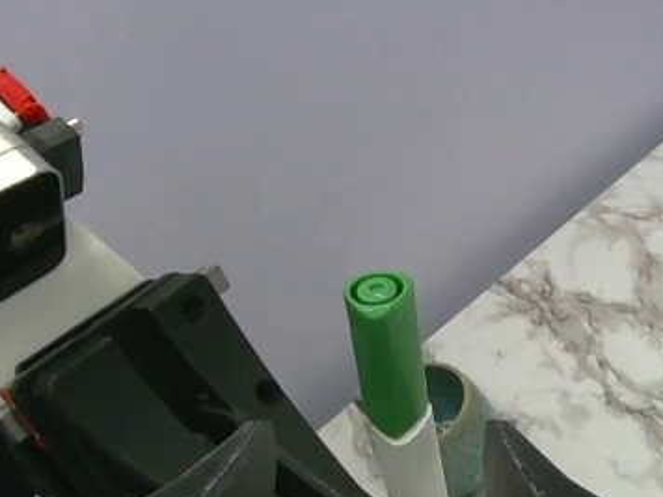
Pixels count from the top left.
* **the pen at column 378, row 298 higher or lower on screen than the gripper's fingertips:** higher
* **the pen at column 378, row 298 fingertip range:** 0.037 m
